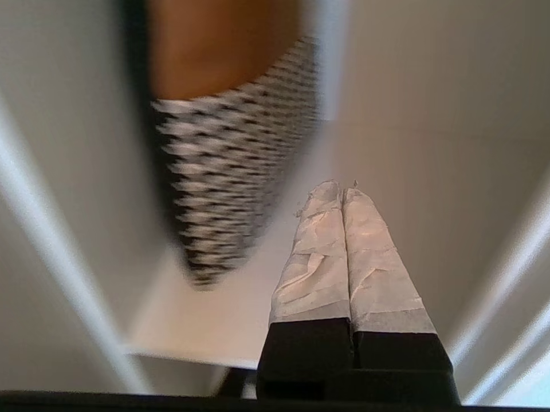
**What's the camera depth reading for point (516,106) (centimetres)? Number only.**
61.9

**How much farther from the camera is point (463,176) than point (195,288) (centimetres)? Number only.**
15.5

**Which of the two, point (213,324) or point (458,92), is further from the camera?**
point (458,92)

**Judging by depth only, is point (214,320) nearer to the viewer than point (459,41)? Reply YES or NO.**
YES

